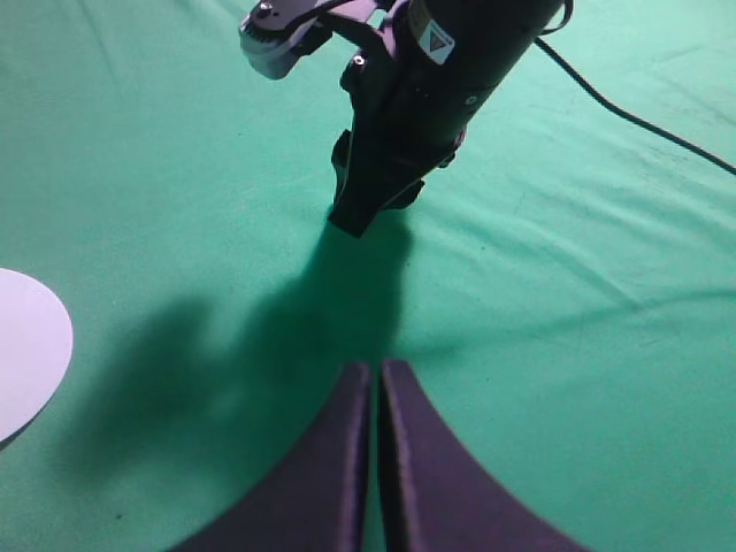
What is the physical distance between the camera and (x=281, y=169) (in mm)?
407

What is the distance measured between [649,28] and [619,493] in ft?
1.490

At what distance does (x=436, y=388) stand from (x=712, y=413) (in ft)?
0.494

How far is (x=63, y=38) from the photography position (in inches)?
19.09

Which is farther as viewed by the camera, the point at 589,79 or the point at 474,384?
the point at 589,79

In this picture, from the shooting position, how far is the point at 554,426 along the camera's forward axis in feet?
0.988

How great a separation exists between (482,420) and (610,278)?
0.440ft

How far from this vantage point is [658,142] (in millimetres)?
447

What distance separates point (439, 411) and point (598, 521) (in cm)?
9.0

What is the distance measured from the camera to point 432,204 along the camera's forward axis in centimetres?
39.4

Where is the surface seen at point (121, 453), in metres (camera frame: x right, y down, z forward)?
(-0.121, 0.097, 0.280)

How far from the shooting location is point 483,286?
35.3 centimetres

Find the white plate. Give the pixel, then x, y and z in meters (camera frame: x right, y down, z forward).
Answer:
(23, 346), at (-0.185, 0.048, 0.307)

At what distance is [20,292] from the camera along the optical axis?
0.326 m

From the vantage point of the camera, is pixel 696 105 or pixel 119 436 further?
pixel 696 105

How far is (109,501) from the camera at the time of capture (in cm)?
26.7

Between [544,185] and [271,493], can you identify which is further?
[544,185]

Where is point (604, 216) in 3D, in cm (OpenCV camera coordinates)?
(16.4, -2.8, 39.5)
